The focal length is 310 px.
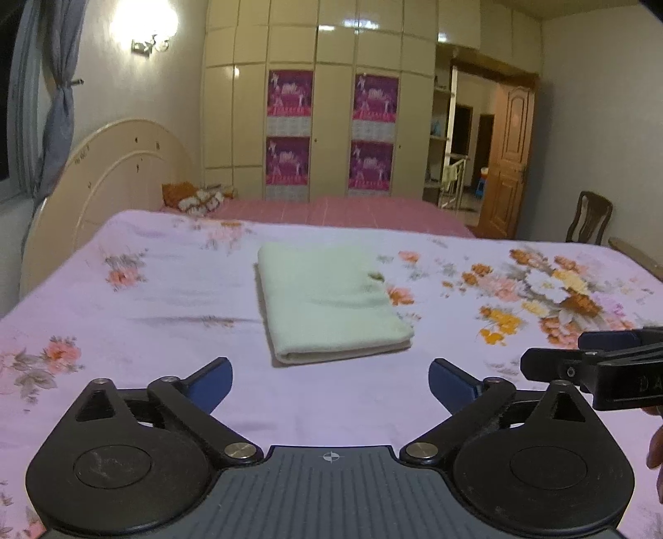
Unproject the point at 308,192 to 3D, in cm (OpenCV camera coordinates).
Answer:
(-21.2, -86.2, 267.9)

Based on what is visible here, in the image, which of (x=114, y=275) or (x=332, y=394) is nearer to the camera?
(x=332, y=394)

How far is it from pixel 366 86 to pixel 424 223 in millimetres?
1426

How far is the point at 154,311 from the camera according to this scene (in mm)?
426

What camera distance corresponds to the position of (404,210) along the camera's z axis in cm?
200.7

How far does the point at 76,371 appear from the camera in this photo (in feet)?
0.960

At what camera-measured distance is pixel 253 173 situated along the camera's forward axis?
2532mm

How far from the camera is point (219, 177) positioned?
98.73 inches

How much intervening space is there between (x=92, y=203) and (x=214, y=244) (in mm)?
907

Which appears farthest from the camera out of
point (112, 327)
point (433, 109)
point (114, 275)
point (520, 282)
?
point (433, 109)

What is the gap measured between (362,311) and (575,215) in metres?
2.793

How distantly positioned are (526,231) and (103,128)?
3707mm

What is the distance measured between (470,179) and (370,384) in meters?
6.357

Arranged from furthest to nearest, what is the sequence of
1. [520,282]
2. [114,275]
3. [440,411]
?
[520,282] > [114,275] > [440,411]

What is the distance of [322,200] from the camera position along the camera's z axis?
216.1 cm

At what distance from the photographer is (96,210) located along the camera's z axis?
1.046m

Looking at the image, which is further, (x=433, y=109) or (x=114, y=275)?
(x=433, y=109)

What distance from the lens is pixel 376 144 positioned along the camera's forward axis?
99.63 inches

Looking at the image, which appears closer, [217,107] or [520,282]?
[520,282]

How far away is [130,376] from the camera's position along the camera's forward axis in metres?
0.314

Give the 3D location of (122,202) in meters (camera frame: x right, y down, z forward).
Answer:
(-1.034, -0.432, 1.248)

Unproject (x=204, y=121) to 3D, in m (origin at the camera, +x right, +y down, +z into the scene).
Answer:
(-1.100, -1.448, 2.241)

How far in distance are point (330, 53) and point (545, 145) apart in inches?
90.35
